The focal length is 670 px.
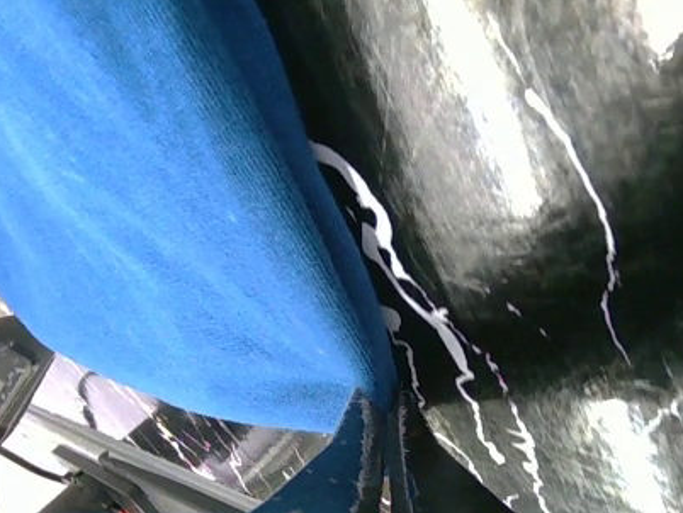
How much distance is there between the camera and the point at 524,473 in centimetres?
13.5

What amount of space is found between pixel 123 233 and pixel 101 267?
28 millimetres

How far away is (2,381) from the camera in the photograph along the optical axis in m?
0.252

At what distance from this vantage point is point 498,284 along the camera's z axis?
0.356 ft

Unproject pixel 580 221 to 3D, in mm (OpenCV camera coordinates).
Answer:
(33, -5, 90)

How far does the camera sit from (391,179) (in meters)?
0.112

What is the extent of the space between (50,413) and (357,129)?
0.500 metres

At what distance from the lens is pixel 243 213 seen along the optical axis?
12.5 cm

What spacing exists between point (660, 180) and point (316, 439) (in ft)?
0.471

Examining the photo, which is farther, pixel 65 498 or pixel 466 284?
pixel 65 498

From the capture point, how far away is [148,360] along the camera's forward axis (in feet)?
0.666

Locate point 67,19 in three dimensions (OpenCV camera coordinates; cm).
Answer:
(-4.8, -4.2, 12.6)

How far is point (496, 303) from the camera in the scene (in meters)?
0.111

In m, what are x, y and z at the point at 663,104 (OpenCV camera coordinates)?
(0.036, -0.017, 0.074)

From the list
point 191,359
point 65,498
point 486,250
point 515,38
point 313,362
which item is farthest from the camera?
point 65,498

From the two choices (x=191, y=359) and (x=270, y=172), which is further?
(x=191, y=359)

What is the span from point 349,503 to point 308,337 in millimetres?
58

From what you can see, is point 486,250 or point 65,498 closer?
point 486,250

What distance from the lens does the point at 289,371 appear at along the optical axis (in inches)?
6.19

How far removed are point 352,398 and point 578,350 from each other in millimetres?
50

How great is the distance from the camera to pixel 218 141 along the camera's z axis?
4.65 inches

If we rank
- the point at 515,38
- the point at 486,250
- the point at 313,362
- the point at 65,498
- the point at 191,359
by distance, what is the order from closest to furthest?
the point at 515,38, the point at 486,250, the point at 313,362, the point at 191,359, the point at 65,498
